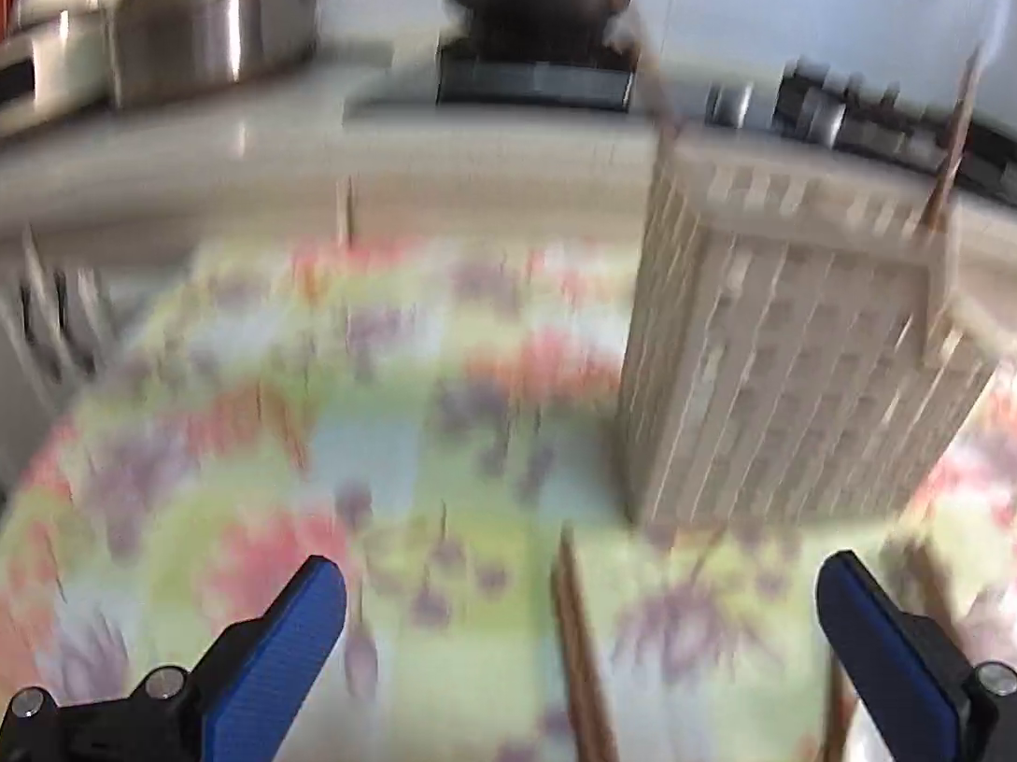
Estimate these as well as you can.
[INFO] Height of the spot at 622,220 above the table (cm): 3.4
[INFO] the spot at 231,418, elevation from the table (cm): 0.0
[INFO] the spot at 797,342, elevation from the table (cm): 10.6
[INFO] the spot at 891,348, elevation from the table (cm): 10.8
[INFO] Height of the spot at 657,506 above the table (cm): 2.3
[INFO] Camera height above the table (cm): 19.8
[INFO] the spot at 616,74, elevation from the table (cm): 12.4
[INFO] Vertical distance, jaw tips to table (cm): 8.9
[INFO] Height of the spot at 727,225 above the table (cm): 14.4
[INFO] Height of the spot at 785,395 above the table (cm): 8.4
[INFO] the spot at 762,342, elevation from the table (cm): 10.5
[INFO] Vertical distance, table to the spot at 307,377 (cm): 0.0
